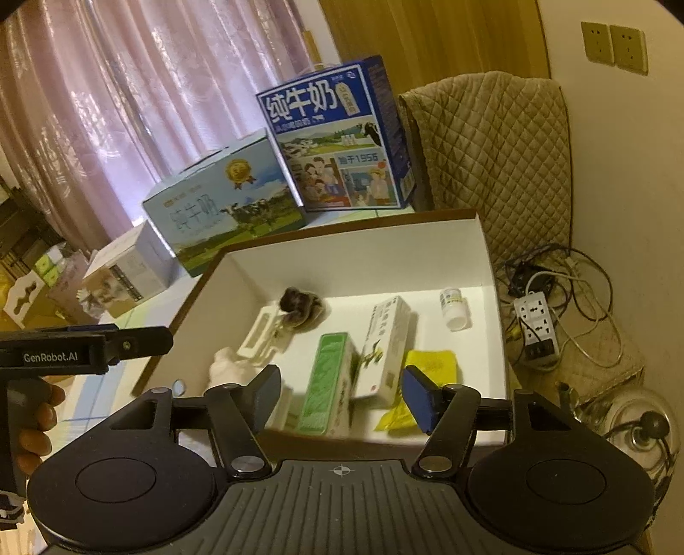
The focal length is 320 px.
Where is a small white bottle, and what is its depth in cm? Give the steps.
Pixel: (454, 307)
Opposite edges: (450, 288), (458, 330)
Size in pixels = sqrt((458 - 450)**2 + (330 - 288)**2) = 43 px
Real size ~ 4.9 cm
Depth = focal length * real size / size in pixels = 320 * 4.9 / 43 = 36.5 cm
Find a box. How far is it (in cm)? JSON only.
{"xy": [333, 122], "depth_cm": 48.8}
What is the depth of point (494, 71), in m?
0.50
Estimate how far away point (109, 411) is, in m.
0.43
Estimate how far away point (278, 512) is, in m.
0.04
